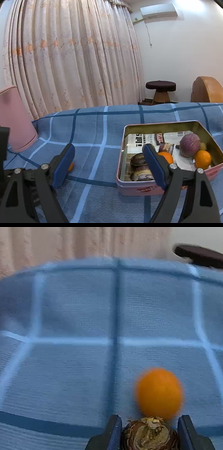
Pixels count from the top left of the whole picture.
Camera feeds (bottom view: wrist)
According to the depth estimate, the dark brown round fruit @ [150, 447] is 9.2 cm from the camera.
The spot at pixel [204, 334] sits 21.2 cm from the camera.
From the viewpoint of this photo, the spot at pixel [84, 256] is 119.0 cm away.
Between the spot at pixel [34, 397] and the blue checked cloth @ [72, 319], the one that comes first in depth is the spot at pixel [34, 397].
